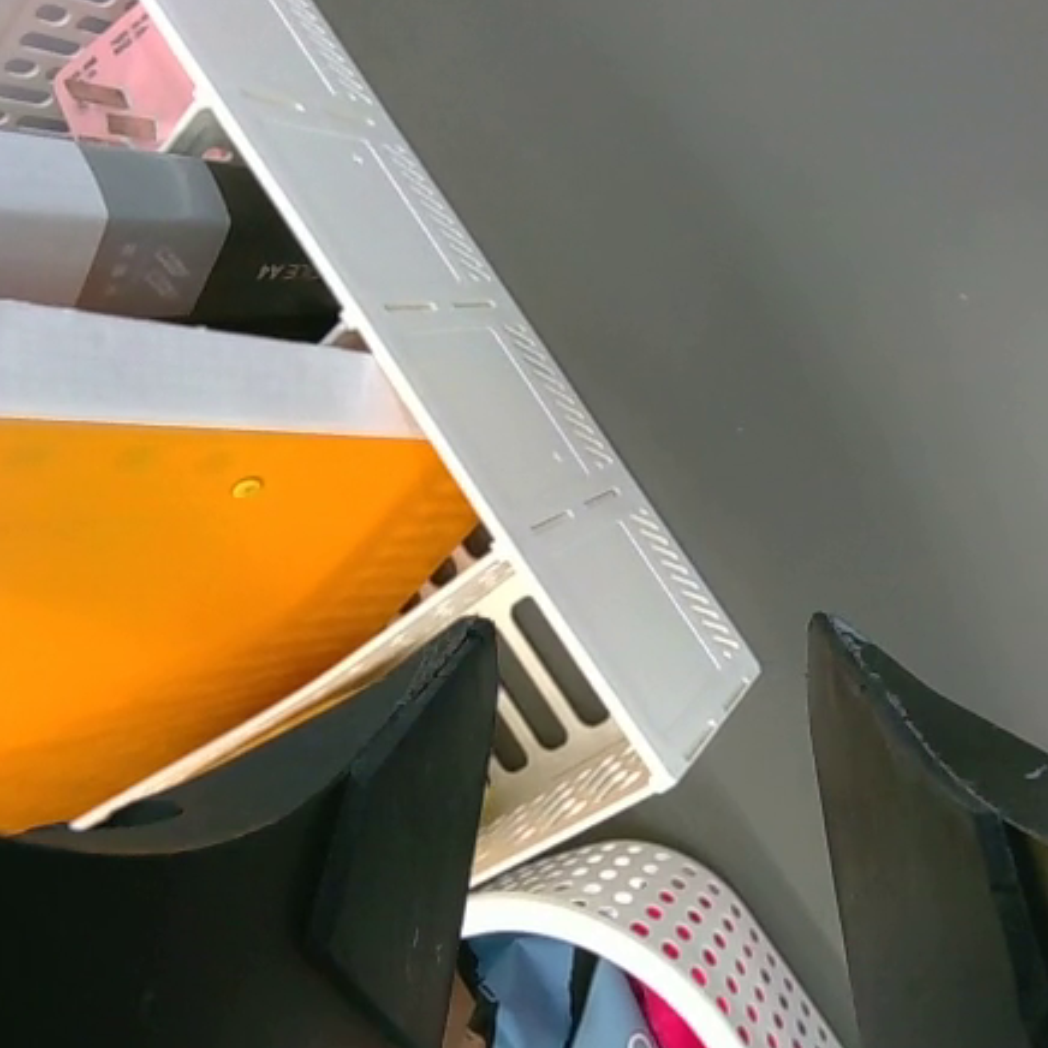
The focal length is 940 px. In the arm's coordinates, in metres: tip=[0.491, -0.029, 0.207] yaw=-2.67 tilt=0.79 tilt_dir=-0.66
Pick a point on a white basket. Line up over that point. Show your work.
White basket: at (638, 902)
Where the gripper would land: (873, 485)
Offset right in the image ≈ -0.066 m
Offset up in the image ≈ -0.141 m
Image right, in the arm's axes = (cos(yaw), sin(yaw)) = (cos(-2.67), sin(-2.67)) = (-0.891, -0.454)
Image up, in the arm's axes = (-sin(yaw), cos(yaw)) = (0.454, -0.891)
Move = offset right * image right + offset up * image up = -0.066 * (-0.891, -0.454) + (-0.141) * (0.454, -0.891) = (-0.005, 0.156) m
New position = tip + move = (0.491, -0.029) + (-0.005, 0.156) = (0.486, 0.127) m
Distance to move = sqrt((-0.005)^2 + 0.156^2) = 0.156 m
Lined up before the move (within 0.02 m)? 0.156 >= 0.02, so no
